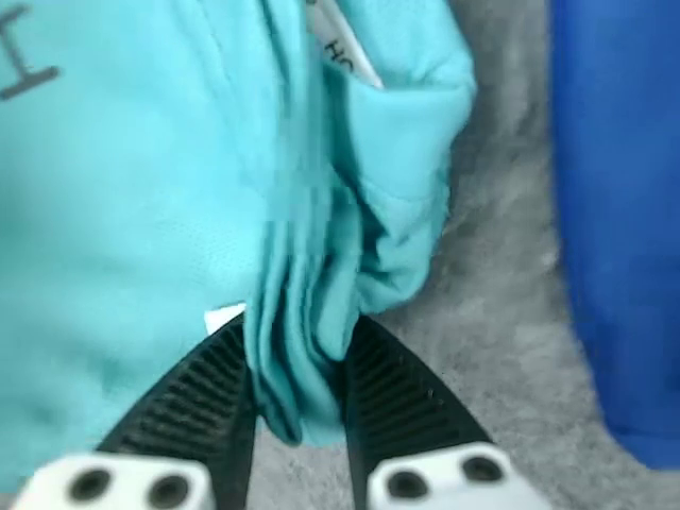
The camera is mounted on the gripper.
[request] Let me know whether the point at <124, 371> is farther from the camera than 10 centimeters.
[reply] yes
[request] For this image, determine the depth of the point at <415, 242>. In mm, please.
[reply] 113
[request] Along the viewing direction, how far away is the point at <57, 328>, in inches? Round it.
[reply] 5
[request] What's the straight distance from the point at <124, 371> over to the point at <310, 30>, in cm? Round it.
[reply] 11
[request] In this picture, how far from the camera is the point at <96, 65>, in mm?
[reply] 121
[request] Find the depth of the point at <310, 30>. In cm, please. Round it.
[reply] 11
